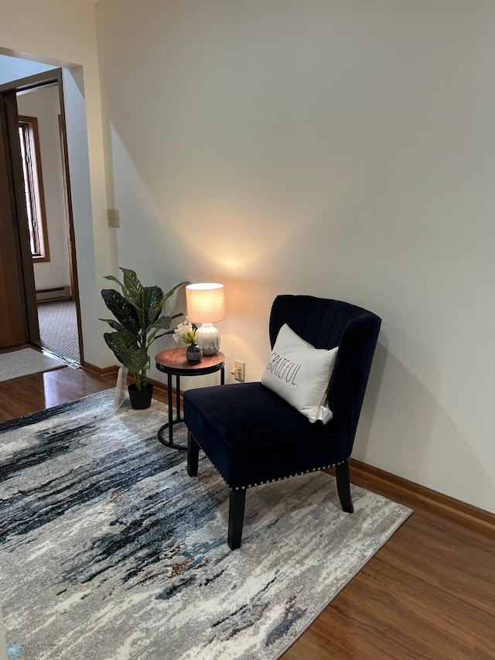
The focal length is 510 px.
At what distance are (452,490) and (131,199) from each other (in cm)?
262

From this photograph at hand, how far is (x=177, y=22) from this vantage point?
9.48ft

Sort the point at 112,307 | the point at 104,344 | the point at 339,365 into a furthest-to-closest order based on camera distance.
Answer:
1. the point at 104,344
2. the point at 112,307
3. the point at 339,365

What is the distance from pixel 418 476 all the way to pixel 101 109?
3.06 m

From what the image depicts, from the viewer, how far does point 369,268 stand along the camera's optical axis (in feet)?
7.68

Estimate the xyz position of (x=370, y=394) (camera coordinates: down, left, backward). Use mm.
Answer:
(309, -594, -2439)

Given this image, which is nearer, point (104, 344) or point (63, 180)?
point (104, 344)

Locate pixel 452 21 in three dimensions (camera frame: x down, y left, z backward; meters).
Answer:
(-1.17, -0.78, -1.92)

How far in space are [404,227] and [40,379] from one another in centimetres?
283

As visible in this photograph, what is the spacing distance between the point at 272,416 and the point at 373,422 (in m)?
0.66

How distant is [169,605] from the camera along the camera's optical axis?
172 cm

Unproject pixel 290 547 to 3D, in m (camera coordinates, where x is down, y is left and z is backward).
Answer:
(0.86, -0.17, -2.00)

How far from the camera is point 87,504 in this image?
7.40ft

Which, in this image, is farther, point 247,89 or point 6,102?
point 6,102

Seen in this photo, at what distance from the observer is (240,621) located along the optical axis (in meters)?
1.66

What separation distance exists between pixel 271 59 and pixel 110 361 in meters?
2.39

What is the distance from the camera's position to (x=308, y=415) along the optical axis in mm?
2051

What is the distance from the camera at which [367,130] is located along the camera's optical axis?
7.34 feet

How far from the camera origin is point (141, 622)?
1649 mm

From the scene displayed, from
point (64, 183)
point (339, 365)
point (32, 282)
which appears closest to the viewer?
point (339, 365)

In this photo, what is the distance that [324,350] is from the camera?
6.95 feet

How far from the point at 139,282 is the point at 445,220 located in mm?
1855
